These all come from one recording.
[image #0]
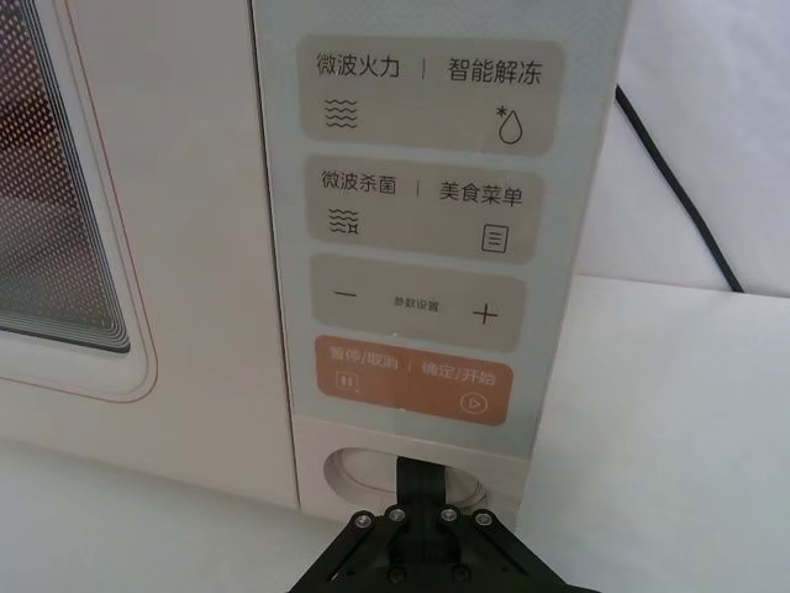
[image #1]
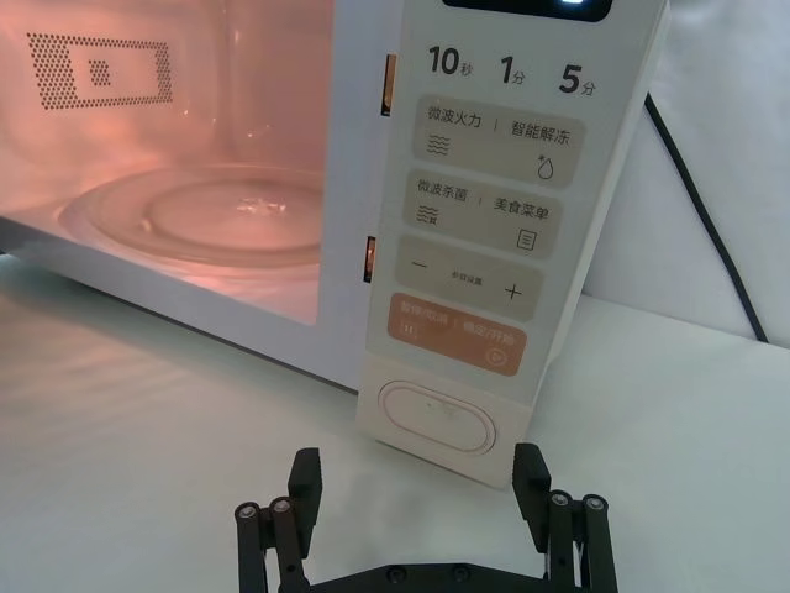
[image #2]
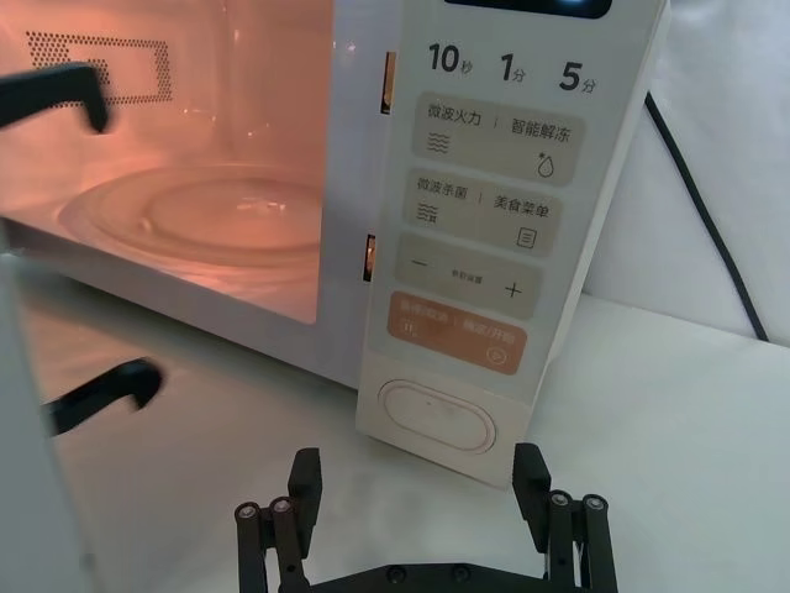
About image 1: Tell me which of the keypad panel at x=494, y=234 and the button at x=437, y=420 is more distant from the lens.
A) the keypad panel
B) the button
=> B)
